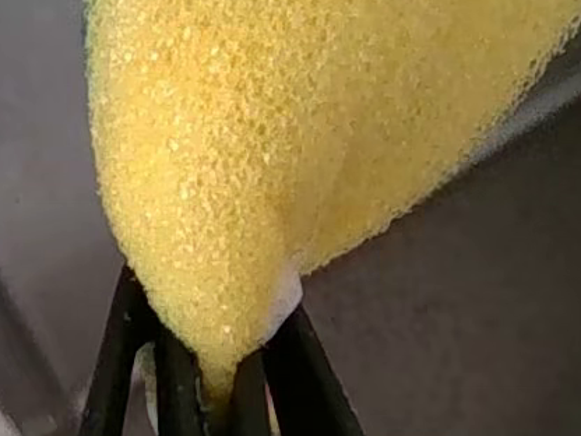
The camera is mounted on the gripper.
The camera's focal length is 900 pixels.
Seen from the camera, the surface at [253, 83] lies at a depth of 90 mm.
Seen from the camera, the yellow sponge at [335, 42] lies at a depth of 92 mm.
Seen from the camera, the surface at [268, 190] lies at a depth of 95 mm.
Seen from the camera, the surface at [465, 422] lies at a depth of 340 mm.
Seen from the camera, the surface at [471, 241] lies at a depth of 435 mm.
